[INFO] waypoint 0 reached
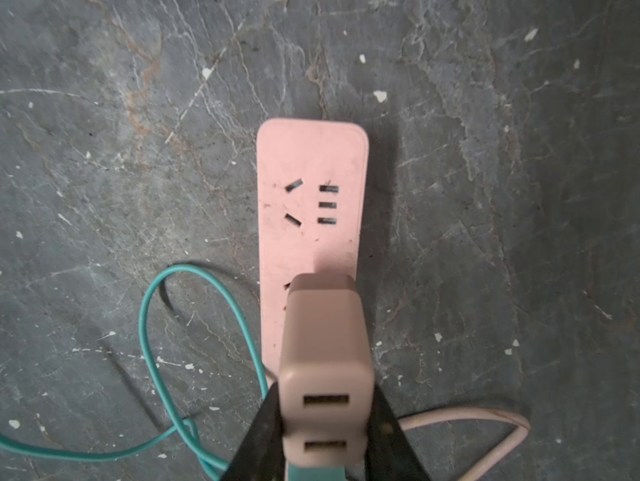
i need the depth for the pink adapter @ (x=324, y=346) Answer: approximately 0.073 m
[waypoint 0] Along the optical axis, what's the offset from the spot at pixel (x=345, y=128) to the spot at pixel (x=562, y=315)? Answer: approximately 0.064 m
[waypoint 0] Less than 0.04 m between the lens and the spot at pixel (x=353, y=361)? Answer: no
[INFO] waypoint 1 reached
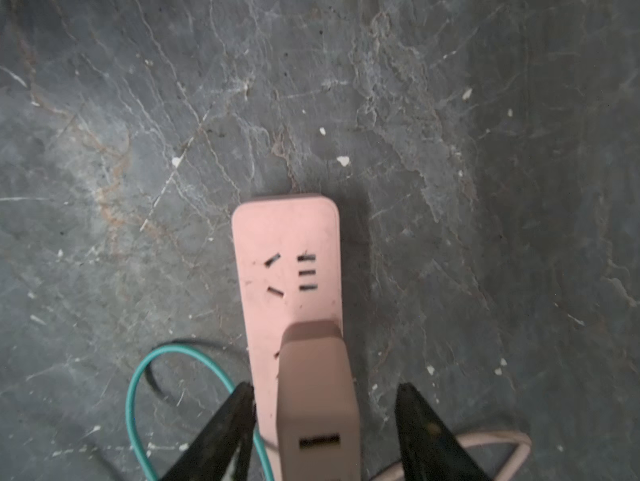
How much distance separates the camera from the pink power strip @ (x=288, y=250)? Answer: approximately 0.113 m
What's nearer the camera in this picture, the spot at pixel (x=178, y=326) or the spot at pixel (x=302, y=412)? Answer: the spot at pixel (x=302, y=412)
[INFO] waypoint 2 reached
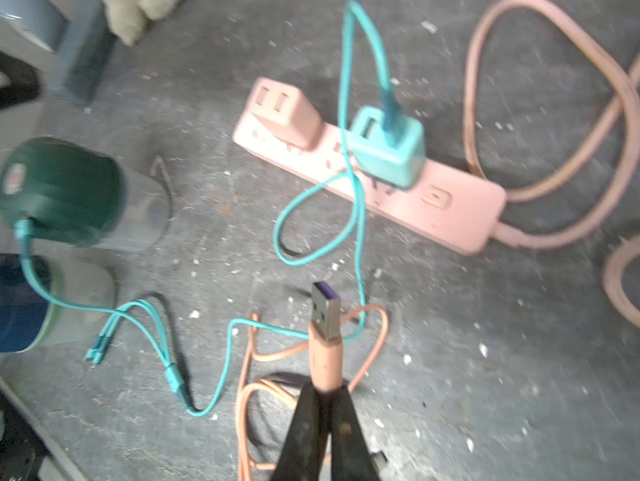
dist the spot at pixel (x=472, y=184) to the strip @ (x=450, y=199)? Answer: approximately 0.016 m
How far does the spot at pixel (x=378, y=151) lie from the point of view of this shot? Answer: approximately 0.152 m
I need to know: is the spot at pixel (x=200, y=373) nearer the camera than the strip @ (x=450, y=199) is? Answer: no
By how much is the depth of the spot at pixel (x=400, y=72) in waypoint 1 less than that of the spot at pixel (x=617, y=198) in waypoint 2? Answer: 0.036 m
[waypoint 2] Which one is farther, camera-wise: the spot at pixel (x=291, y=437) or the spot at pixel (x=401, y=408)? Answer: the spot at pixel (x=401, y=408)
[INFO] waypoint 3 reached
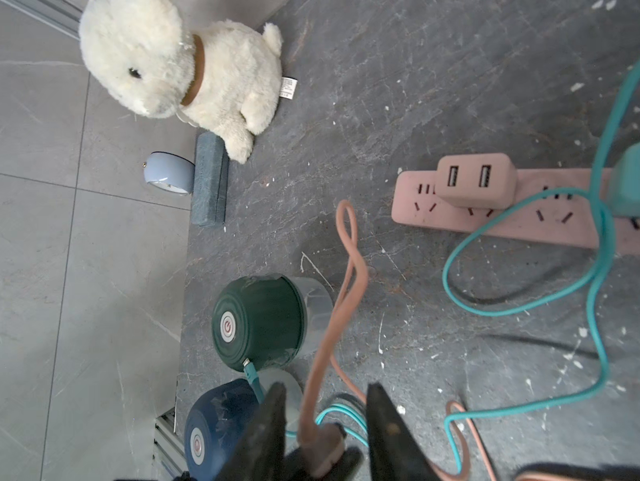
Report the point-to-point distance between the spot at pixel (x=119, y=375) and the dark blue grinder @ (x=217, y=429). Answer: approximately 0.436 m
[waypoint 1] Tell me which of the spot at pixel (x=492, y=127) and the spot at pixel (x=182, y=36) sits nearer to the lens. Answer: the spot at pixel (x=182, y=36)
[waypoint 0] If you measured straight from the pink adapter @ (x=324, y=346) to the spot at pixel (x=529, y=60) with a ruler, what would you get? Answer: approximately 0.145 m
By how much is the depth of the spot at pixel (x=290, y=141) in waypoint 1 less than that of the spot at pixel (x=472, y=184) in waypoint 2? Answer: 0.044 m
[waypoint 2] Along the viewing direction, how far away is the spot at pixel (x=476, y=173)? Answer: approximately 0.197 m
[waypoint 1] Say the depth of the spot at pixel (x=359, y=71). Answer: approximately 0.123 m
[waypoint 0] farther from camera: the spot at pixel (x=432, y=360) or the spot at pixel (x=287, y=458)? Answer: the spot at pixel (x=432, y=360)
